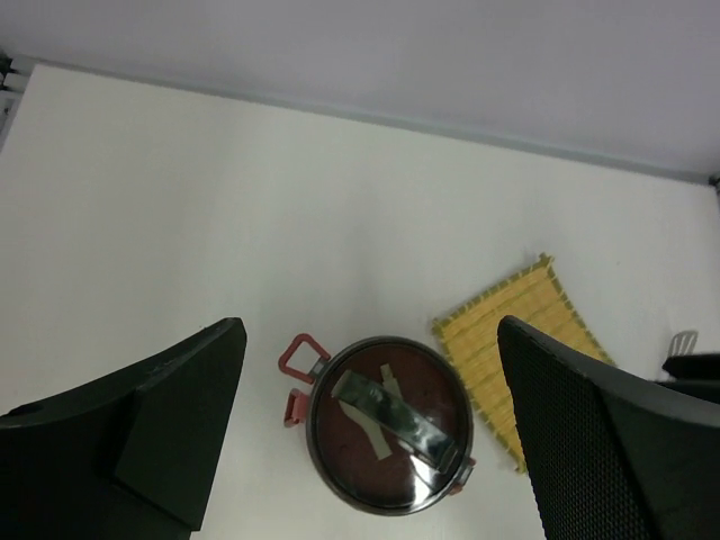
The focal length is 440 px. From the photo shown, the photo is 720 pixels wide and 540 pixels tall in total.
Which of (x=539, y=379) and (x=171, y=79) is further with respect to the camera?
(x=171, y=79)

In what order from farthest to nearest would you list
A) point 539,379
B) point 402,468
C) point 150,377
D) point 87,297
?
point 87,297 > point 402,468 > point 539,379 > point 150,377

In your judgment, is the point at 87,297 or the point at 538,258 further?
the point at 538,258

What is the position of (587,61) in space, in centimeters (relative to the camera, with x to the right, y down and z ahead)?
(28.6, -27.0, 56.0)

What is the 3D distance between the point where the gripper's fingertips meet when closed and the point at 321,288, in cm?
43.1

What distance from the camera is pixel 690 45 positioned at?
20.88 inches

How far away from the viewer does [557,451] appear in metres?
0.102

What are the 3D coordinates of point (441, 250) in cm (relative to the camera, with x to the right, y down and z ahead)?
(10.8, -2.9, 62.8)

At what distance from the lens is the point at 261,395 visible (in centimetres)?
52.0

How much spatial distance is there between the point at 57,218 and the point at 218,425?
54.5 cm

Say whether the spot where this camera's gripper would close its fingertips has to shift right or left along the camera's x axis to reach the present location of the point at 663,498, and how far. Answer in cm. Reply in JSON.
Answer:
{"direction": "right", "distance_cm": 4.3}

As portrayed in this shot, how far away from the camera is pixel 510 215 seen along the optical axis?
0.669 meters

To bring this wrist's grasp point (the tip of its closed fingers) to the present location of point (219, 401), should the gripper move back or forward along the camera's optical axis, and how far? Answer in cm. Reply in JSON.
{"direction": "back", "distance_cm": 2.3}

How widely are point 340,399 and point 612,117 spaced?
23.30 inches

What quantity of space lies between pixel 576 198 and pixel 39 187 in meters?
0.766

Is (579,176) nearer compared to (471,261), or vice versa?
(471,261)

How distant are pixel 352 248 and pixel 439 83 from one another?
26.0 cm

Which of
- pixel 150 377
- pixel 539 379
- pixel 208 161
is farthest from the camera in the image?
pixel 208 161

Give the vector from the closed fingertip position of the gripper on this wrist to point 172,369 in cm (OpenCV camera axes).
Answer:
(-4.4, 0.3, -5.1)

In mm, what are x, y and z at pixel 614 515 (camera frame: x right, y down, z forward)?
(45, 44, 78)

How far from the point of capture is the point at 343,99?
65.2cm

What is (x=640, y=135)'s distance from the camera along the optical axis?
689mm

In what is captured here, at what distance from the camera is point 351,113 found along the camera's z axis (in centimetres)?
66.7

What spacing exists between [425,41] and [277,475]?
0.550 m

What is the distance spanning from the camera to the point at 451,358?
0.568 metres

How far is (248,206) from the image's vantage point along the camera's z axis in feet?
1.942

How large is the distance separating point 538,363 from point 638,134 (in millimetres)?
731
